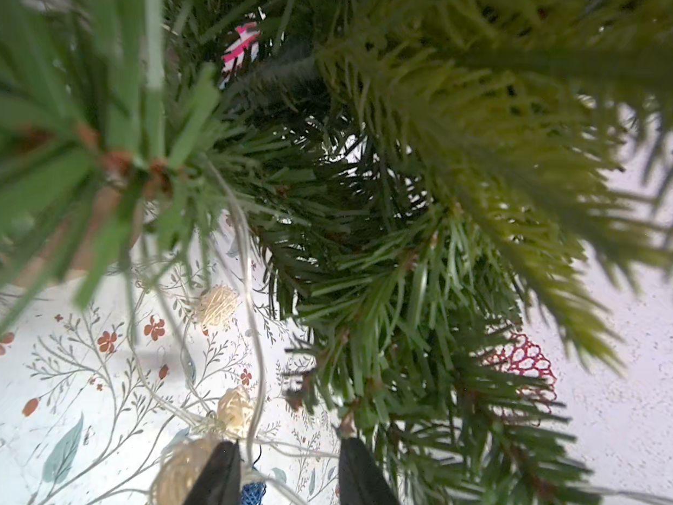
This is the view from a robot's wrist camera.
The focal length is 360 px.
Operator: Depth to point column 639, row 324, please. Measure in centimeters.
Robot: About 65 centimeters.
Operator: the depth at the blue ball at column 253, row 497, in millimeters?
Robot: Somewhere near 74 millimeters.
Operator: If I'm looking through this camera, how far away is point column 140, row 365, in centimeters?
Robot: The camera is 23 centimeters from point column 140, row 365.
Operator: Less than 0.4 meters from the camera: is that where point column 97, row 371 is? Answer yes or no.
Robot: yes
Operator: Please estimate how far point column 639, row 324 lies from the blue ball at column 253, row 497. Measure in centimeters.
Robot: Estimated: 77 centimeters.
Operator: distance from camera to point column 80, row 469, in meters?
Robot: That's 0.19 meters.
